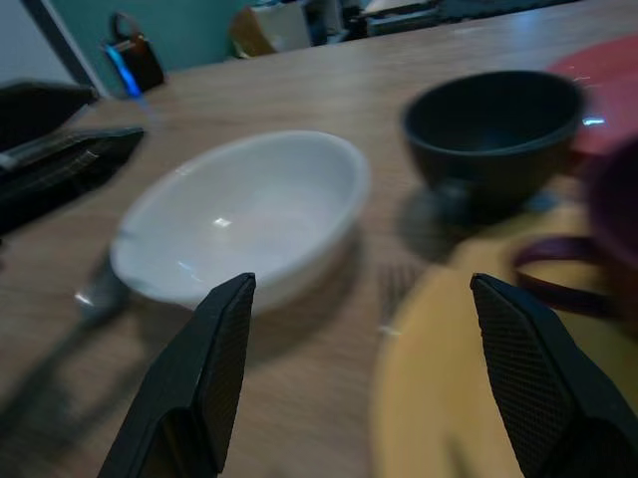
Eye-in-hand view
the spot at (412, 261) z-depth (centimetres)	23.2
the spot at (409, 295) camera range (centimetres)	21.3
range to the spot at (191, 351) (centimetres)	7.4
